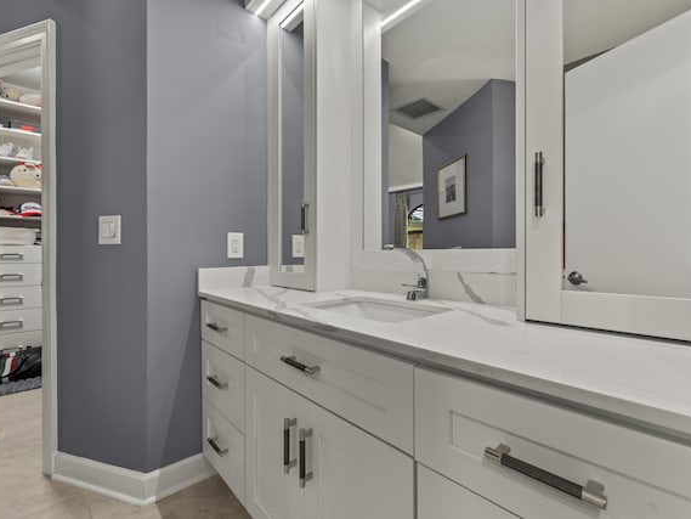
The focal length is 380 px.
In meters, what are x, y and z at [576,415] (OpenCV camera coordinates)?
(0.31, 0.21, 0.49)

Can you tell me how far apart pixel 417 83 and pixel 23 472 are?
2.49 m

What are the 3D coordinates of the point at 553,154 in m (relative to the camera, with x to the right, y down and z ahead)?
(0.51, -0.25, 0.90)

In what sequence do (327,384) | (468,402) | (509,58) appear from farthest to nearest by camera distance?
(509,58)
(327,384)
(468,402)

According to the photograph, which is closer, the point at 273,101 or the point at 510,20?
the point at 510,20

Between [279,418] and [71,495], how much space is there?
121cm

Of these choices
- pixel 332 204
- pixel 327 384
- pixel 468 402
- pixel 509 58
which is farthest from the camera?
pixel 332 204

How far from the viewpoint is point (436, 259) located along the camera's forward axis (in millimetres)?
1416

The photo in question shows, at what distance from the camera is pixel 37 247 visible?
10.5 feet

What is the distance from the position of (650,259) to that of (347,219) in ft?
3.97

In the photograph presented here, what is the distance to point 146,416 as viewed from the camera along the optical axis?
1579mm

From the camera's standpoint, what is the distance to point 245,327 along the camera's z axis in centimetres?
132

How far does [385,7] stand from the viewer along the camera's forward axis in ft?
5.22

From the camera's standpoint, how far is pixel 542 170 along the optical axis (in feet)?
3.00

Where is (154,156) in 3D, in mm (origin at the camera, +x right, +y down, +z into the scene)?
(-792, -430, 1583)

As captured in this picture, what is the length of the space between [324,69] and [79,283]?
146 centimetres

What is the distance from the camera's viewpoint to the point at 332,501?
92 cm

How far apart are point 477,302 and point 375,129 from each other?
89cm

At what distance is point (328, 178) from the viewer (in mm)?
1701

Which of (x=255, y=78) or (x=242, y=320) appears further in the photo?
(x=255, y=78)

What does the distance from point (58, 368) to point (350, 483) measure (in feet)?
5.28

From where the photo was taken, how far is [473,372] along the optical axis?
595 millimetres

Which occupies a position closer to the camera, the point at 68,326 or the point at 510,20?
the point at 510,20
